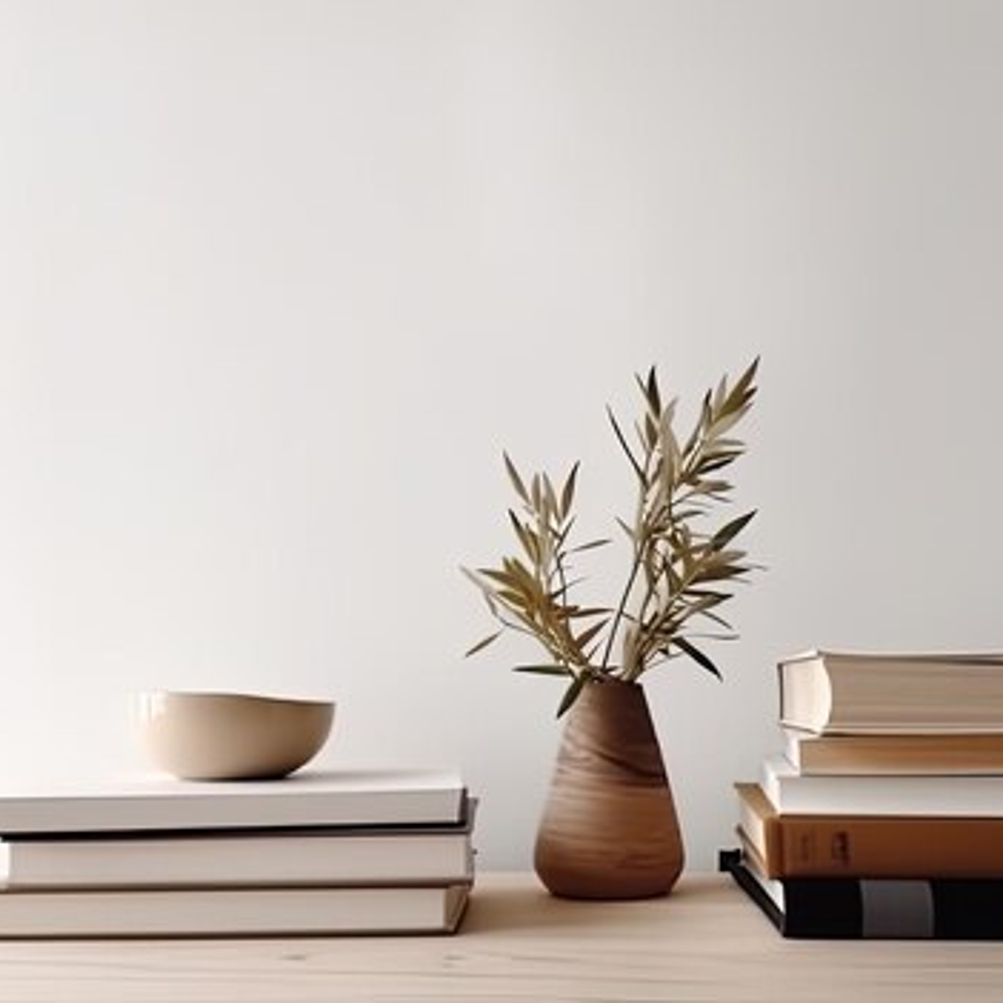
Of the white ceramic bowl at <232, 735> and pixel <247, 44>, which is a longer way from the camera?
The more distant is pixel <247, 44>.
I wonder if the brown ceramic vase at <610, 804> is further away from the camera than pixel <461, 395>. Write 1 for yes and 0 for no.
0
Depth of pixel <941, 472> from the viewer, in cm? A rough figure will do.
Close to 126 cm.
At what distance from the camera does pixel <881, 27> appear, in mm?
Pixel <881, 27> sits about 1295 mm away.
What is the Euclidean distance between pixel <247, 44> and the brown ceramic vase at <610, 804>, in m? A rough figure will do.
Looks like 0.50 m.
